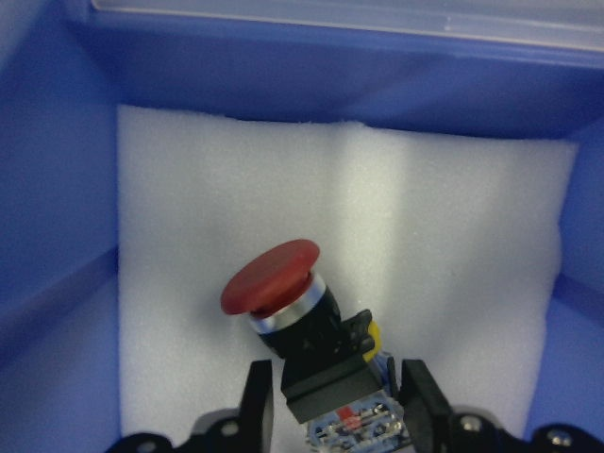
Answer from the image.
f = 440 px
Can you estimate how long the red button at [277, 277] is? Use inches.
About 1.5 inches
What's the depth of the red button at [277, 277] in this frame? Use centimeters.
About 14.4 centimeters
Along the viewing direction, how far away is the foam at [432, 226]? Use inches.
About 6.7 inches
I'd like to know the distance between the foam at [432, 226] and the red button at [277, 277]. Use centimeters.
About 6.7 centimeters
